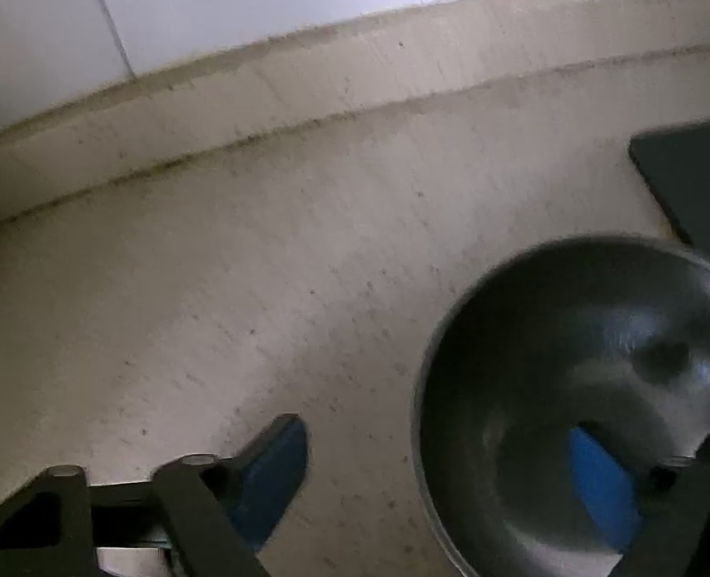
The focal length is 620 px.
Depth of point [147, 399] from the viewer? (in cm) 22.0 cm
Depth of point [327, 231] from the viewer? (in cm) 24.9 cm
Depth of point [682, 271] from the viewer? (in cm) 15.1 cm
Depth of point [473, 4] from the viewer? (in cm) 25.5 cm
Depth of point [270, 467] from the viewer? (in cm) 12.3 cm
Depth of point [376, 11] from the viewer? (in cm) 25.5 cm
What depth does the camera see point [196, 271] at? (in cm) 24.7 cm
